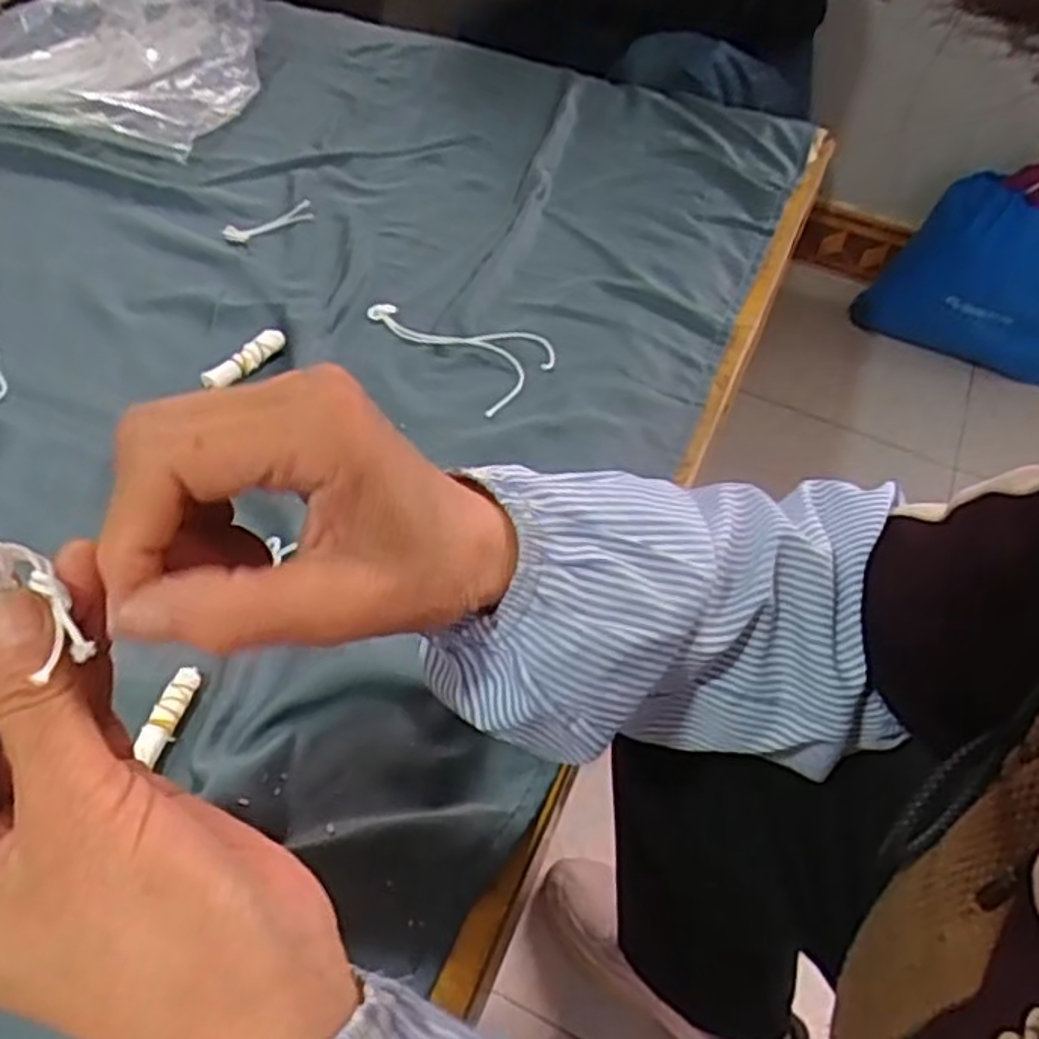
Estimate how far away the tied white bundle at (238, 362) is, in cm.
60.0
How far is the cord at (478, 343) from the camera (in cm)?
64.3
